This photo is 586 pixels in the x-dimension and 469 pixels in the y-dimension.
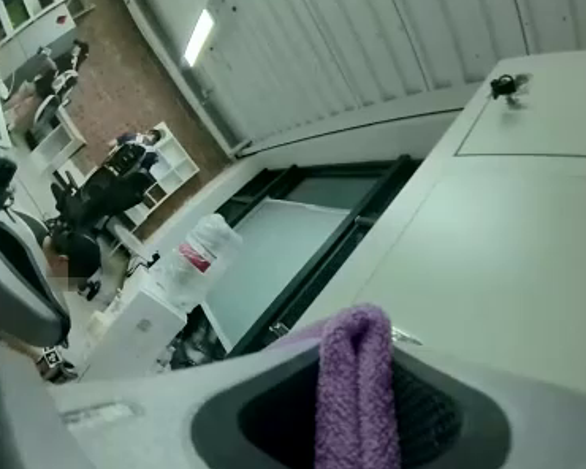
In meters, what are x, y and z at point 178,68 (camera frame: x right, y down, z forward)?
(-2.170, -2.805, 3.707)

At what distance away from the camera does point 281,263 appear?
183.1 cm

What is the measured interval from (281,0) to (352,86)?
1.078 meters

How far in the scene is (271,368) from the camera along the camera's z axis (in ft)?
0.246

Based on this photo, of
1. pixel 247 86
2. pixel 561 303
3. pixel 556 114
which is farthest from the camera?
pixel 247 86

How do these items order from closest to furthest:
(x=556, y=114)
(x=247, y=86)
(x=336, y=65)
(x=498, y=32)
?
(x=556, y=114) < (x=498, y=32) < (x=336, y=65) < (x=247, y=86)

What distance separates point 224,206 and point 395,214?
154.60 inches

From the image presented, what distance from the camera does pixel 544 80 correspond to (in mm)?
186

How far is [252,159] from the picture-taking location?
4.072 m

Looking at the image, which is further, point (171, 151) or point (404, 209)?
point (171, 151)

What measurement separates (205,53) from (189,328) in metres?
3.809

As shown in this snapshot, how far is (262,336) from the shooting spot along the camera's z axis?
49.55 inches

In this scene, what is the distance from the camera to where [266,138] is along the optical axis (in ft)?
13.160

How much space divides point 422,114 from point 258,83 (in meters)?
2.392

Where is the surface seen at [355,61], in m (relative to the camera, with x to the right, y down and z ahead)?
(0.460, -1.486, 1.715)

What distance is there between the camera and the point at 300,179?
325.7cm

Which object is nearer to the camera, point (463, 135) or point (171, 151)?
point (463, 135)

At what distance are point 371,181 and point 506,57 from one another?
1.453 metres

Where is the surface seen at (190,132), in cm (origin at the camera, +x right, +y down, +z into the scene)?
(-196.5, -184.0, 430.2)

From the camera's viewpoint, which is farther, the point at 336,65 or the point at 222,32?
the point at 222,32

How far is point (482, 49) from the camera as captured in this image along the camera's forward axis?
3.050 ft

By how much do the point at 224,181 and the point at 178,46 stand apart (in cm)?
251.3

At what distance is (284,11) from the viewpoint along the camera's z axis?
5.885ft
